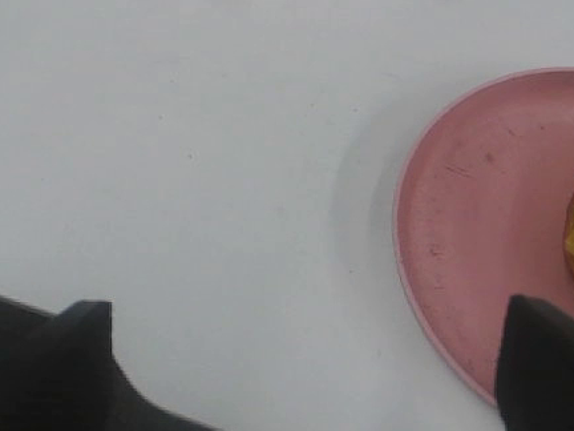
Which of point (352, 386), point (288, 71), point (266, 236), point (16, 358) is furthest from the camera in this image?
point (288, 71)

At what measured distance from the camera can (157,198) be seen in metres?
0.38

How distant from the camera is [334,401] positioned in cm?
32.9

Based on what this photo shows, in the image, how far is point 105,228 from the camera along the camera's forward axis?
37.1 cm

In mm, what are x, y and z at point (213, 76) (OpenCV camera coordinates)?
(-46, -86, 408)

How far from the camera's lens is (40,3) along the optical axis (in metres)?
0.43

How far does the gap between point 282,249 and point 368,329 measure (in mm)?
62

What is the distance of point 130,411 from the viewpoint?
333mm

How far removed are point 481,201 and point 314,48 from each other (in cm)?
14.3

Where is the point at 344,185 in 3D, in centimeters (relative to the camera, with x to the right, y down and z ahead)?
(3.3, -1.7, 37.6)

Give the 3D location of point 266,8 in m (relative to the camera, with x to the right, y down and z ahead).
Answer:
(-0.014, -0.135, 0.428)

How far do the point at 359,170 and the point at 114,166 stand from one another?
0.14 metres

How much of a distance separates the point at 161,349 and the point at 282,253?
79 millimetres

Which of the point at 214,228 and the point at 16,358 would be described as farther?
the point at 214,228

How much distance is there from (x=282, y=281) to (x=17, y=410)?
10.67 inches

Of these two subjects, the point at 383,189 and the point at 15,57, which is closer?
the point at 383,189

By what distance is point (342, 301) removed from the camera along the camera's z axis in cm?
34.9

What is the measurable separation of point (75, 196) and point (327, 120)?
151mm

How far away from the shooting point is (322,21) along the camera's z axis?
42.3 centimetres

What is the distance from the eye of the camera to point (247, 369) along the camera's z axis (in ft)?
1.10

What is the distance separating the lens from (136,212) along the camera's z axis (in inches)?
14.70

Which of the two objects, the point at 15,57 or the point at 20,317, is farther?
the point at 15,57

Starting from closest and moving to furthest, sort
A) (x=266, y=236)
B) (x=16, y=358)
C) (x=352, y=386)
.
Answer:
(x=16, y=358) → (x=352, y=386) → (x=266, y=236)
